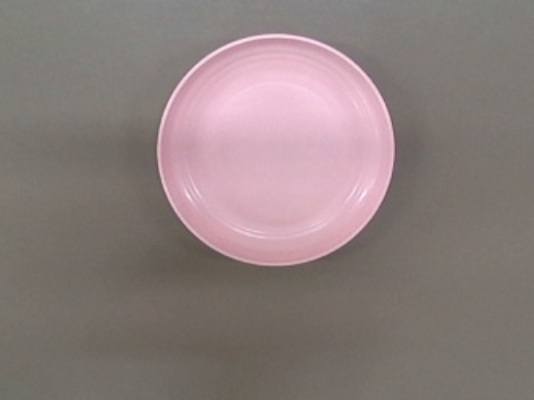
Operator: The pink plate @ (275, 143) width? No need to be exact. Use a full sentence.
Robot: The true width of the pink plate @ (275, 143) is 197 mm.
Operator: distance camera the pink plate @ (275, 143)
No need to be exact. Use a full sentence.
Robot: The pink plate @ (275, 143) sits 535 mm from the camera.
